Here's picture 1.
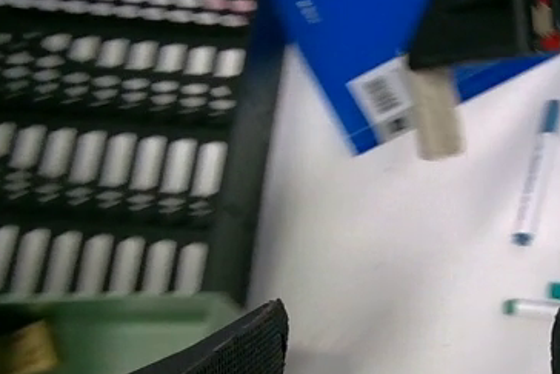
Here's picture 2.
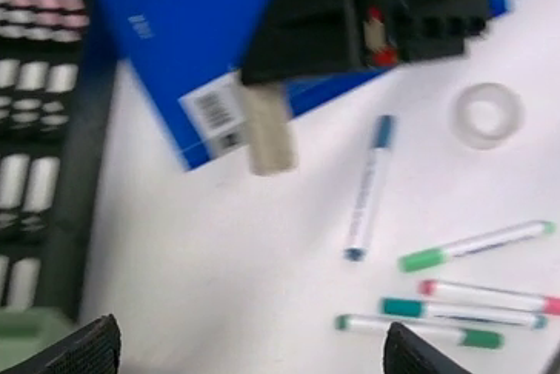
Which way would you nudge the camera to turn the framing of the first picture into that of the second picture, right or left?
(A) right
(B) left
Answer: A
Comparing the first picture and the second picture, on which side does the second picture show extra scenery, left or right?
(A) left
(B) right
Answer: B
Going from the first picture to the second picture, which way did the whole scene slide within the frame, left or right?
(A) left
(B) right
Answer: A
